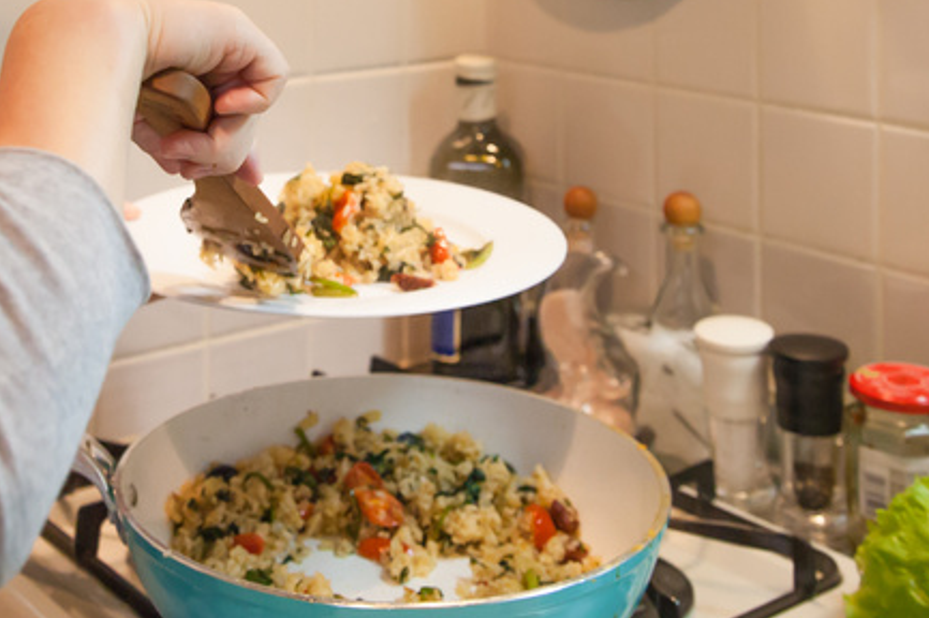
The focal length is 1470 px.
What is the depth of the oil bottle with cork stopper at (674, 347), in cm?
134.0
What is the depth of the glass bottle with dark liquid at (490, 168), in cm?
153.0
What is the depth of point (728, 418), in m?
1.24
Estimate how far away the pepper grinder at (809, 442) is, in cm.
119.5
